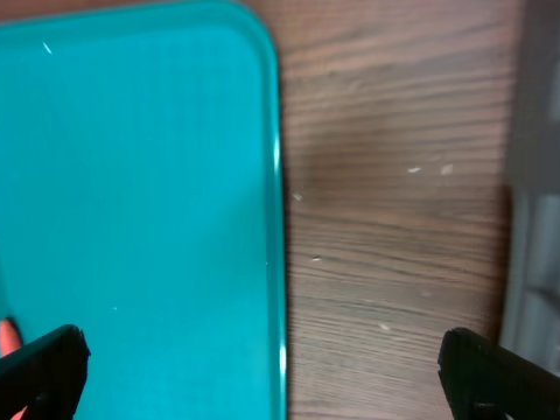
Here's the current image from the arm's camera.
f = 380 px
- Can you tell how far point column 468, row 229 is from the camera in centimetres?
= 25.6
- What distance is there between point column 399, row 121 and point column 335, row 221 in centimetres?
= 8.0
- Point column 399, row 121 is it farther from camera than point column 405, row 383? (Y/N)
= N
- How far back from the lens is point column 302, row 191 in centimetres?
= 27.6
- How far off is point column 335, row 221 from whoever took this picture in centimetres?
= 27.5
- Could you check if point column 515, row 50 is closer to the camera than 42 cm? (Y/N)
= Y
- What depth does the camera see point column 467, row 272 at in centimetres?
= 26.2
